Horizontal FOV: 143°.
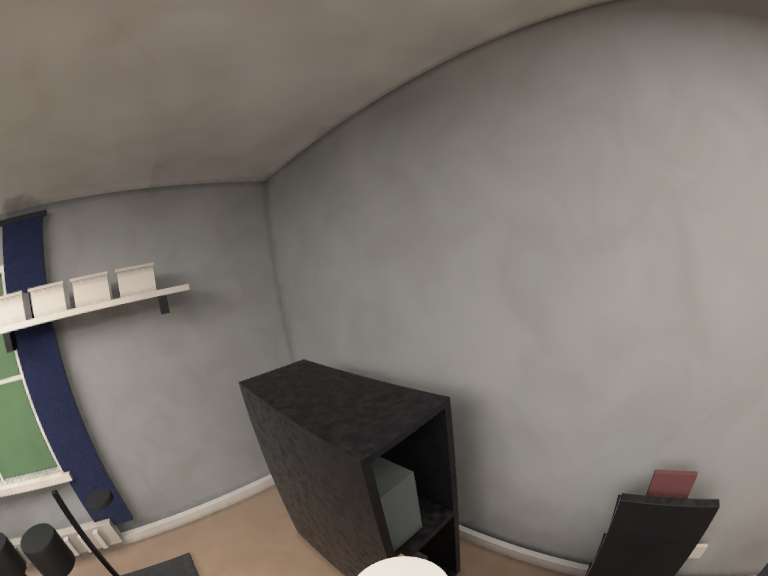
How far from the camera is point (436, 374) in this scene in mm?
1531

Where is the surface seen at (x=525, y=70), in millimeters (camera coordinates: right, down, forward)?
(552, -848, 904)

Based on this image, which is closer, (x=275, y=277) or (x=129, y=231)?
(x=129, y=231)

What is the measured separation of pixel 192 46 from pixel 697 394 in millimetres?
2174

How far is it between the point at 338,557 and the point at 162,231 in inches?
98.55

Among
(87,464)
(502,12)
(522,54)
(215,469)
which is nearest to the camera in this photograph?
(502,12)

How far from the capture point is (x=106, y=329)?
157.2cm

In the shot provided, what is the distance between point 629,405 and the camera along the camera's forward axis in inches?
33.65

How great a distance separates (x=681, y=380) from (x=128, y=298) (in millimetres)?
2771

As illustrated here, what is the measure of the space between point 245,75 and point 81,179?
138.4cm

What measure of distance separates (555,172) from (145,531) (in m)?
3.517

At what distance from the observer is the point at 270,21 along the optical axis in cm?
70.6

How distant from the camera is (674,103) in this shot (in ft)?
1.819

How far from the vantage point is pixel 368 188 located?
1630mm

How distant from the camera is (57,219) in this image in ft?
4.183

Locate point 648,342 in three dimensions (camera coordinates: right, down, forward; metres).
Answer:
(0.933, 0.192, 0.793)

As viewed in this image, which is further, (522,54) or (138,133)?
(138,133)

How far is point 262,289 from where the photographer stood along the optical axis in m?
2.516

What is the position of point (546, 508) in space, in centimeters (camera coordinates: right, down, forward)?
(83.4, 113.2, 114.2)

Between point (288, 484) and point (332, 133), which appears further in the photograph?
point (332, 133)

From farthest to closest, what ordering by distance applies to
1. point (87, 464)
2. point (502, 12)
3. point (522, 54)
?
1. point (87, 464)
2. point (522, 54)
3. point (502, 12)

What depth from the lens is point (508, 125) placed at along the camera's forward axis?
102.5cm

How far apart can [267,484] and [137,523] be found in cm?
131.7
